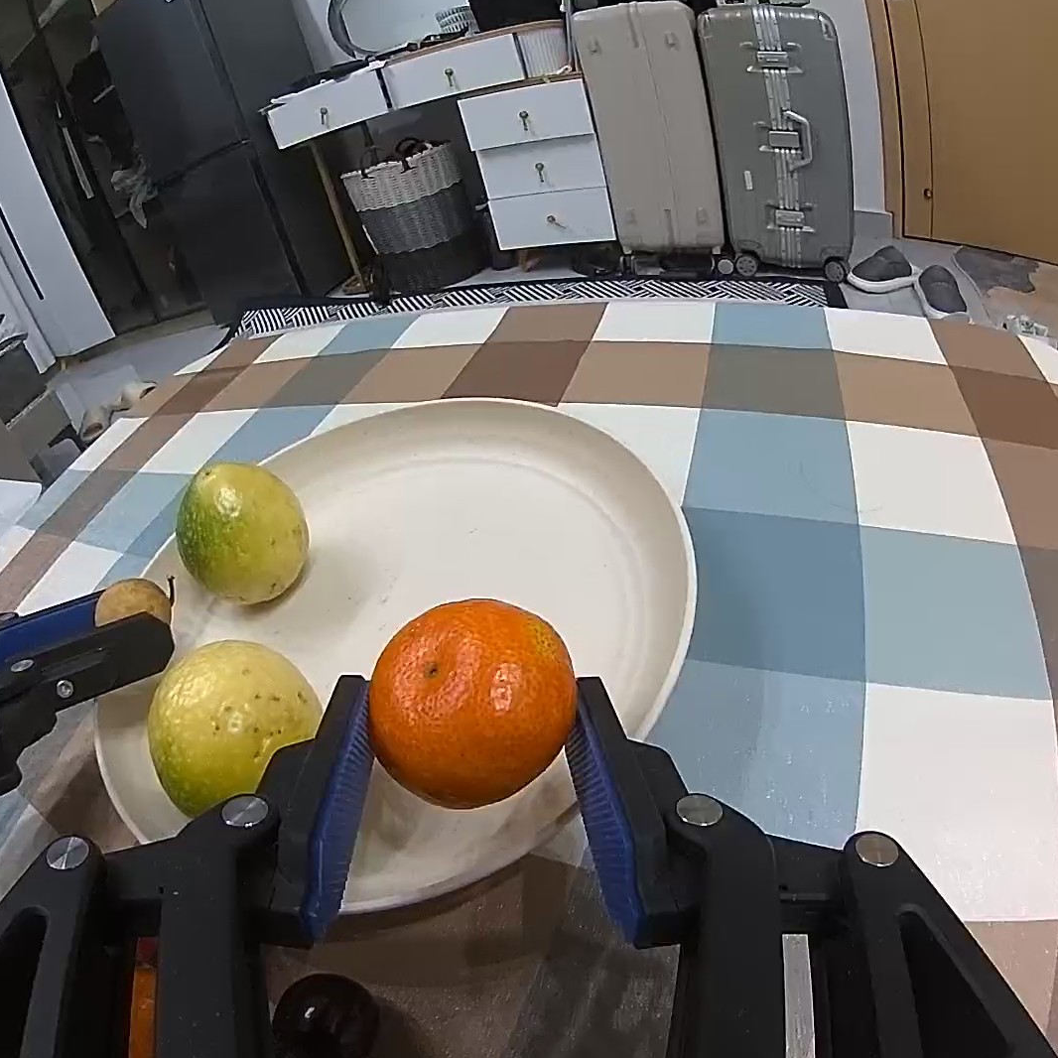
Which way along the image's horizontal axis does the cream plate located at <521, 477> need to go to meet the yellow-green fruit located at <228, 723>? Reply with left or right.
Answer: left
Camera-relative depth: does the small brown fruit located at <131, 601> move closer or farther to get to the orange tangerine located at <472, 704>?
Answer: closer
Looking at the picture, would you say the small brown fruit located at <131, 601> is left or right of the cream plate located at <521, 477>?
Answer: left
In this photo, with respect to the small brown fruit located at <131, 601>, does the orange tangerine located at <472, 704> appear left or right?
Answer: right
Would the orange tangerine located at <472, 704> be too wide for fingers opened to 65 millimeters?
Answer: no
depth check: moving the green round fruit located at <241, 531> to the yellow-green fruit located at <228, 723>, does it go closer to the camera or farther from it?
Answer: closer
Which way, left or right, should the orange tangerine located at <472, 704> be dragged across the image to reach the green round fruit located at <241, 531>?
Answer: left
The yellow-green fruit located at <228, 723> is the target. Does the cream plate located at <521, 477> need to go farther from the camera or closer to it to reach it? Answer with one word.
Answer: closer
